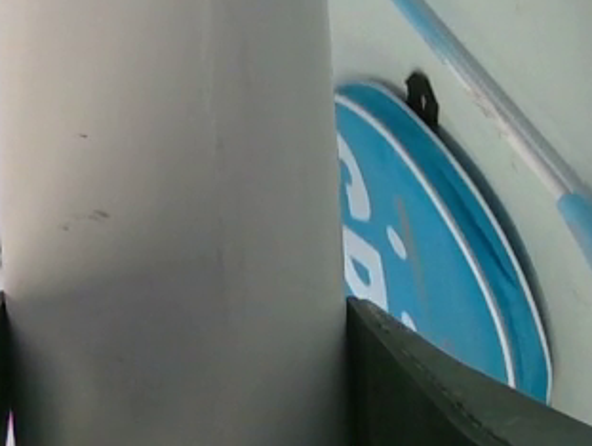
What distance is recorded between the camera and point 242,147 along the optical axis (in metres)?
0.115

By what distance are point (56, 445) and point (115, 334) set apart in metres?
0.022

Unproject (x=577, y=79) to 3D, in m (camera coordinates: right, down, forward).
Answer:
(0.106, -0.055, 0.301)

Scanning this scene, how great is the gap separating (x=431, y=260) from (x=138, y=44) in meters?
0.325

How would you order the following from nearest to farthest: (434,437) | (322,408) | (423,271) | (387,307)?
1. (434,437)
2. (322,408)
3. (423,271)
4. (387,307)

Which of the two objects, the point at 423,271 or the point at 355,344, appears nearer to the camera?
the point at 355,344

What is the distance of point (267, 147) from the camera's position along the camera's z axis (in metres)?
0.117

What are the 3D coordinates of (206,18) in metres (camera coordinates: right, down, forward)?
(-0.014, -0.031, 0.113)

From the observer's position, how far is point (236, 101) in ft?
0.376

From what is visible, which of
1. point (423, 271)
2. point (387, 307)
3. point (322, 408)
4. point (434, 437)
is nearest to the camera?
point (434, 437)

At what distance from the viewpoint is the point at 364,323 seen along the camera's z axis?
0.132 meters

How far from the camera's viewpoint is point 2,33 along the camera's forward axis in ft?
0.391

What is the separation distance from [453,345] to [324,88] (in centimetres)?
33.9

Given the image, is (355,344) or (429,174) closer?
(355,344)

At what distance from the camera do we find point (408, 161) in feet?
1.266

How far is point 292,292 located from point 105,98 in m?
0.042

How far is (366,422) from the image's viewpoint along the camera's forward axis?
13.1 centimetres

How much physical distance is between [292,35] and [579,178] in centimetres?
23.2

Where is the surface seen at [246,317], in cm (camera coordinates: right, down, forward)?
(-0.8, 1.5, 11.5)

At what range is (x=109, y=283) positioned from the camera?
0.111 metres

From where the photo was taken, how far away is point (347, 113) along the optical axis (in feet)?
1.439

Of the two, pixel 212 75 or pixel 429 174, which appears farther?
pixel 429 174

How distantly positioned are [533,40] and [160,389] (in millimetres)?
253
